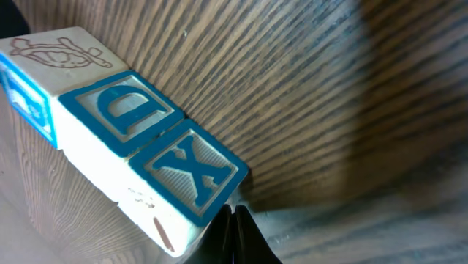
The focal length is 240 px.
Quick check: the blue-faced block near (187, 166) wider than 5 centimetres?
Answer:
No.
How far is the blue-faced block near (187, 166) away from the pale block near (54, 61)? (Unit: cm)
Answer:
Looks like 5.5 centimetres.
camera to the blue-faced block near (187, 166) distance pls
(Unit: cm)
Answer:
Approximately 7.6 centimetres.
